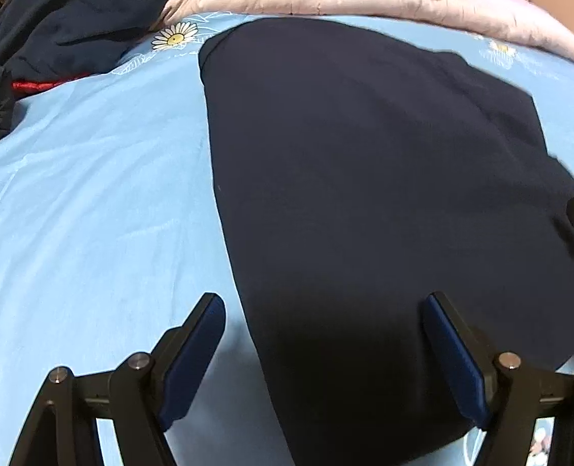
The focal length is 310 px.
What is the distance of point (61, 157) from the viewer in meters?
0.284

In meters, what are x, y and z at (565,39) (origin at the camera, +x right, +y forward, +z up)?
(0.705, 0.448, 0.504)

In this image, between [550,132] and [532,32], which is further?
[532,32]

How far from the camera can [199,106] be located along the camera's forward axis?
1.052 ft

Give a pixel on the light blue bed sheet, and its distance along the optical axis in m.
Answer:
(89,208), 0.237 m

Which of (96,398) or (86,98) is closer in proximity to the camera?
(96,398)

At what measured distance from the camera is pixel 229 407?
148mm

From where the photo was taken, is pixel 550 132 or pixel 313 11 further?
pixel 313 11

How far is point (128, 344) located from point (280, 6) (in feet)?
2.209

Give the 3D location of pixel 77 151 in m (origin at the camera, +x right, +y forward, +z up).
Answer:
(-0.240, 0.288, 0.087)

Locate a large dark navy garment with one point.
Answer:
(368, 199)

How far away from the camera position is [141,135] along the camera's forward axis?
0.966 ft

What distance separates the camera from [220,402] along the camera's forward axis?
0.150 m

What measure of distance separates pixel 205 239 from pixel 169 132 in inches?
5.77

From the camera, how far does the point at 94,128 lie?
312mm

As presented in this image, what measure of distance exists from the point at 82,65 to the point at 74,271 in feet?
1.308

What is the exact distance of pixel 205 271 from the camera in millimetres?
199

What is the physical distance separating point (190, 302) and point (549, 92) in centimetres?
62.4

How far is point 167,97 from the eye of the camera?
338 mm
